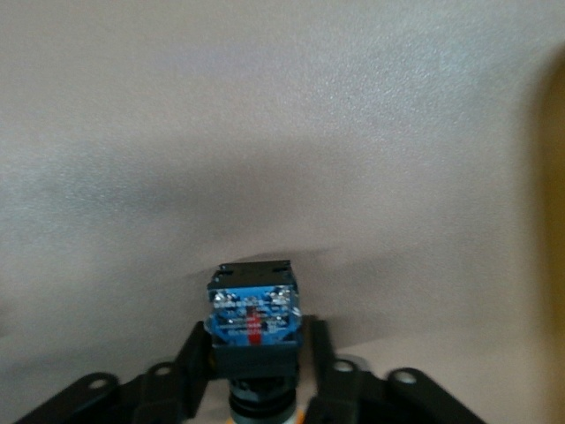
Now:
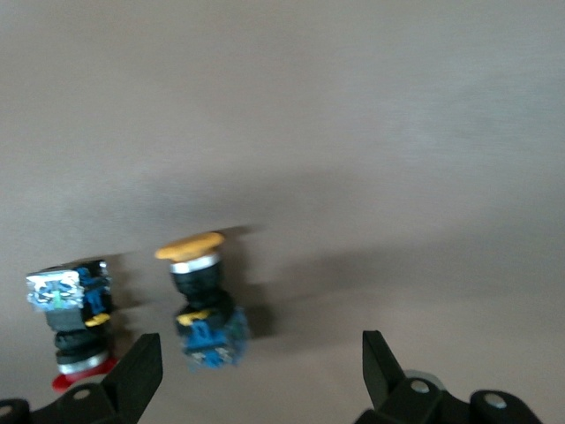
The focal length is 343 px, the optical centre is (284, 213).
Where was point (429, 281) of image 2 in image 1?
[182, 246]
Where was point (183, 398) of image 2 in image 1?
out of view
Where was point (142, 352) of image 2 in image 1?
on the gripper
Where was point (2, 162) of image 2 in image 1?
out of view
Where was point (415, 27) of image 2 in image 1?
out of view
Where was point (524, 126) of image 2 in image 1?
[275, 18]
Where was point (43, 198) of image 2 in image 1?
out of view
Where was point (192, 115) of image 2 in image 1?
out of view
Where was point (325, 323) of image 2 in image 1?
[58, 316]
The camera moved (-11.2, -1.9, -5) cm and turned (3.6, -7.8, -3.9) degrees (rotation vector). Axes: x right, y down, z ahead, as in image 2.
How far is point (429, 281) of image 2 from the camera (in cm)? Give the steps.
Match in image 1: (182, 246)
Lens distortion: small
Without the rotation = (182, 246) rotated by (-3.6, 7.8, 3.9) degrees = (228, 261)
Shift in x = 228 − 429 = -201 px
Pixels from centre = 228 − 284 = -56 px
Depth = (focal length × move right − pixels from centre × move ahead) ÷ shift = (343 × (-11.2) − (-56) × (-5)) ÷ (-201) = (-3841.6 − 280) ÷ (-201) = -4121.6 ÷ (-201) = 20.5 cm
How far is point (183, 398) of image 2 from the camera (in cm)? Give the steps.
Match in image 1: out of view, so can't triangulate
Depth by eye ≈ 24.0 cm
